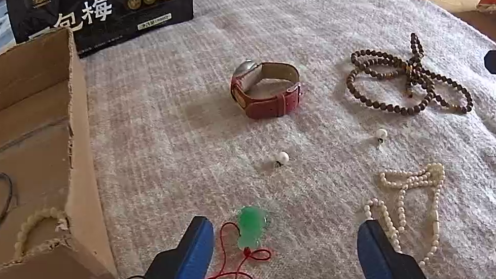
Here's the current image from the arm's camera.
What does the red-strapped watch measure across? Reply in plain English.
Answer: Around 5.8 cm, I'd say.
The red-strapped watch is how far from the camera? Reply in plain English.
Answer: Roughly 26.5 cm.
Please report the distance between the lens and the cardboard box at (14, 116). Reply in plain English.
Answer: It's 24.0 cm away.
